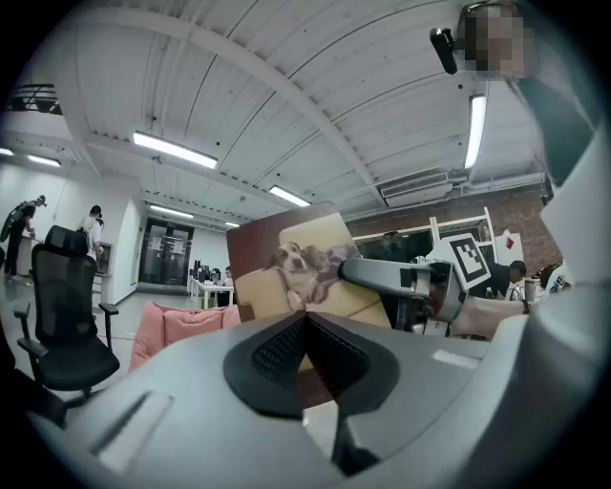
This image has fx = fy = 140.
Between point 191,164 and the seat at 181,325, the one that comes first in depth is the seat at 181,325.
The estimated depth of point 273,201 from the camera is 3.17 m.
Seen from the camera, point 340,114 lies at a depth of 1.32 m.
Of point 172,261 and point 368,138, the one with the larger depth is point 172,261.
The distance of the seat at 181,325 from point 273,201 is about 2.95 m.
